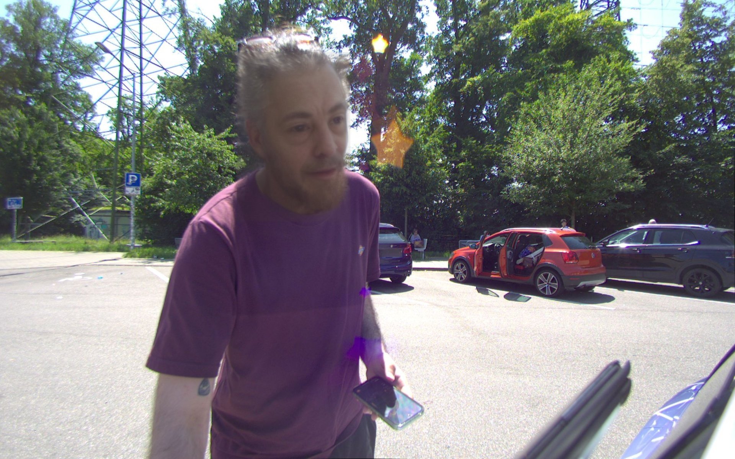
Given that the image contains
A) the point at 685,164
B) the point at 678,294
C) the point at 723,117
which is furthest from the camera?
the point at 723,117

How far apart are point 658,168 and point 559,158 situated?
7.02m

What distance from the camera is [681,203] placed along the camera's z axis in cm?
1890

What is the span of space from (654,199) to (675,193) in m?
1.67

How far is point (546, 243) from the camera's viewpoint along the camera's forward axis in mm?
8601

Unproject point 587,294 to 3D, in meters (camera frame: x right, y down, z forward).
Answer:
(4.99, 1.48, 8.43)

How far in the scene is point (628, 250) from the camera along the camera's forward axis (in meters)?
9.53

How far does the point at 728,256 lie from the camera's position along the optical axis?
26.5 ft

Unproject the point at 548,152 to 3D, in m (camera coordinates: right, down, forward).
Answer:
(8.20, -3.07, 16.78)

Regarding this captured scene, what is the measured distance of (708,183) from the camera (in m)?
19.4

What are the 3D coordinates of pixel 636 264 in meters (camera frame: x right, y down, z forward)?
(6.76, 0.93, 9.36)

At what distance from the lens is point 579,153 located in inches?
713

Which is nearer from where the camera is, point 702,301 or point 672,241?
point 702,301

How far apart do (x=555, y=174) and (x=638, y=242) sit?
6.10 m

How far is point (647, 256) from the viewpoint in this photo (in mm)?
9156

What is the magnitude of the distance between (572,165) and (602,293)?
9261 mm

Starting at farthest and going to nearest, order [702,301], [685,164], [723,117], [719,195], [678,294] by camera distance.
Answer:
[723,117] → [719,195] → [685,164] → [678,294] → [702,301]

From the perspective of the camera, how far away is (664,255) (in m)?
8.96

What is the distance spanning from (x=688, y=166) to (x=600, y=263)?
1630 centimetres

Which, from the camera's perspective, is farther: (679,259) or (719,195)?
(719,195)

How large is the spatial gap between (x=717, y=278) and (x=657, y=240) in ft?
4.35

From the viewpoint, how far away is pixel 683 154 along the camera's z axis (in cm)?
2000
